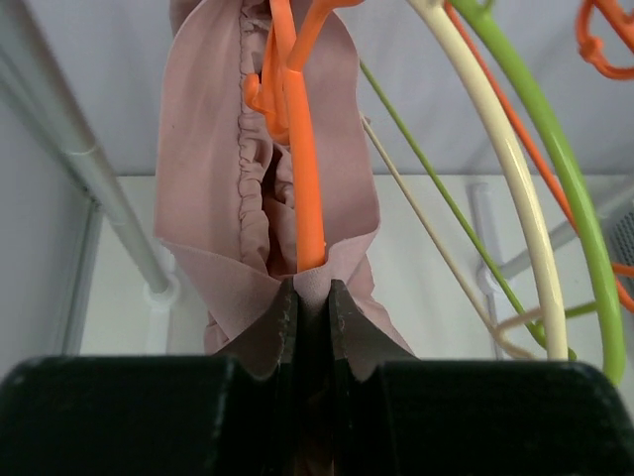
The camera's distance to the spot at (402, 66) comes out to 51 cm.
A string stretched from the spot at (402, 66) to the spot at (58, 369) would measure 55 cm.
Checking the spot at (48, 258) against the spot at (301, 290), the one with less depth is the spot at (301, 290).
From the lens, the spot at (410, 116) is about 60 cm away.
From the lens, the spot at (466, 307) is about 63 cm away.
